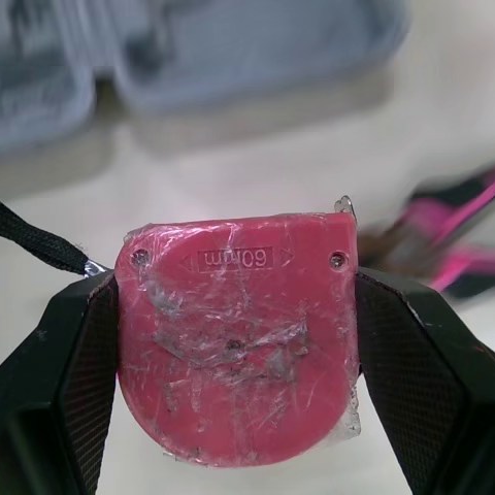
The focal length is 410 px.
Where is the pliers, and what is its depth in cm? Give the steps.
Pixel: (419, 248)
Edges: (435, 187), (469, 297)
Size in the image = sqrt((469 - 435)^2 + (297 - 187)^2) = 115 px
Actual size: about 4.7 cm
Depth = focal length * actual size / size in the image = 410 * 4.7 / 115 = 16.8 cm
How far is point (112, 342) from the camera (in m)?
0.09
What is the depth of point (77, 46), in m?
0.15
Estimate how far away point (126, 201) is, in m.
0.17
